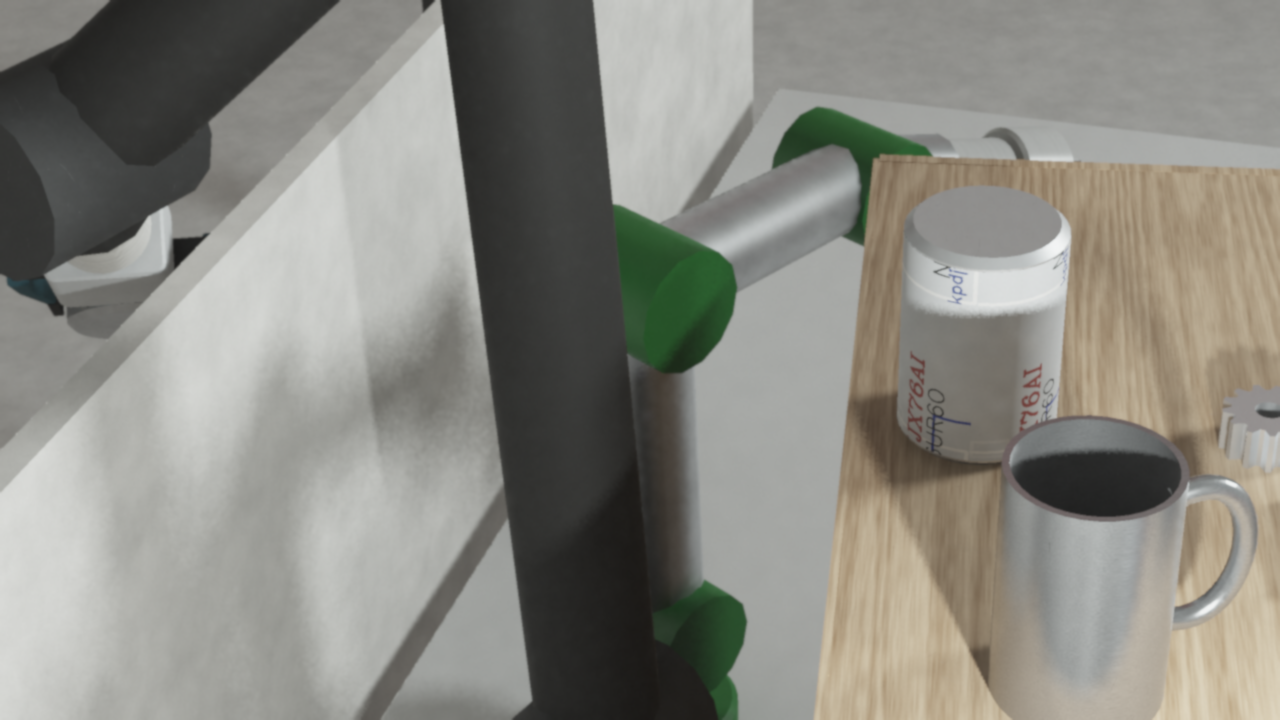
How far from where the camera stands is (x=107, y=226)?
3.919ft

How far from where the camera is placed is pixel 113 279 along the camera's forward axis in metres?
1.359

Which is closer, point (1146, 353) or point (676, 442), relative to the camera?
point (1146, 353)

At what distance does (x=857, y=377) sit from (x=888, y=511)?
4.35 inches

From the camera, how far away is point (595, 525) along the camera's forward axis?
51.32 inches

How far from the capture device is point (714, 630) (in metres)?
1.521

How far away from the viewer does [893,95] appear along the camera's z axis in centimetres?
428.8

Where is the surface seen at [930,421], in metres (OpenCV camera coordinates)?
(0.133, 0.028, 1.078)

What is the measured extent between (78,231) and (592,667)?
390mm

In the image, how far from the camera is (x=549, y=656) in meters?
1.355

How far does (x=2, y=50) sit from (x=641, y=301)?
137.19 inches

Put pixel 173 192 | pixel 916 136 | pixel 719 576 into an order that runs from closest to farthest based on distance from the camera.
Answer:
1. pixel 173 192
2. pixel 916 136
3. pixel 719 576

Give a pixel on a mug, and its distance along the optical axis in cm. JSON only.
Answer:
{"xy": [1098, 573], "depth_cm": 88.0}

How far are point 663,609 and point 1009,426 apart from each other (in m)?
0.479

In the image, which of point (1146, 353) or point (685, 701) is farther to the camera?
point (685, 701)

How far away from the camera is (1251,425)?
1070 mm

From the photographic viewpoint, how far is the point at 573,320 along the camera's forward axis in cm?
123.8

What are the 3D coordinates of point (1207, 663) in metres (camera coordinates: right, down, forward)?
(0.232, 0.124, 0.963)
